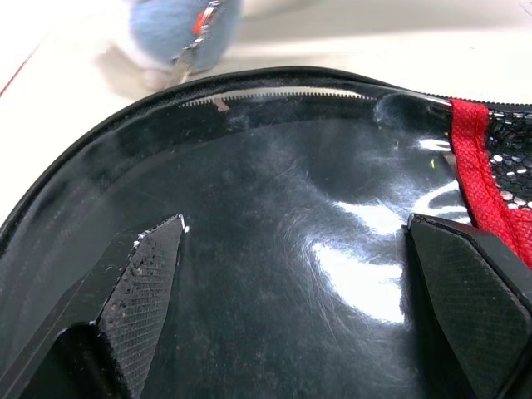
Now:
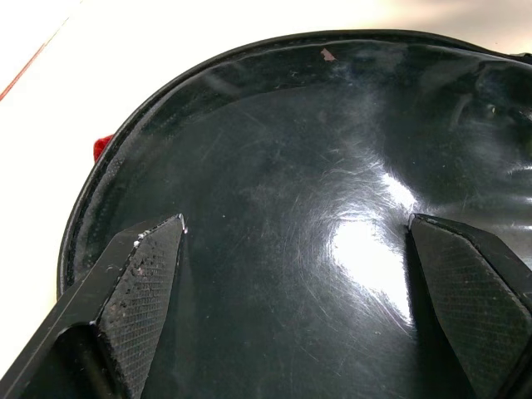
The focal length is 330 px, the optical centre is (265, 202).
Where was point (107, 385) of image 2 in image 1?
on the gripper
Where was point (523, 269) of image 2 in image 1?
on the gripper
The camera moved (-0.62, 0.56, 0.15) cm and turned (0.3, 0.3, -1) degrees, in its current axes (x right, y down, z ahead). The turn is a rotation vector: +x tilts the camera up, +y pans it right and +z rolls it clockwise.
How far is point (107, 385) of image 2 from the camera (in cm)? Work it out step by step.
Same point in image 1: it moves with the camera, so can't triangulate
Depth ≈ 6.1 cm
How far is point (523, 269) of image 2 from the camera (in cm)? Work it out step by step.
Same point in image 1: it moves with the camera, so can't triangulate
Depth ≈ 6.4 cm
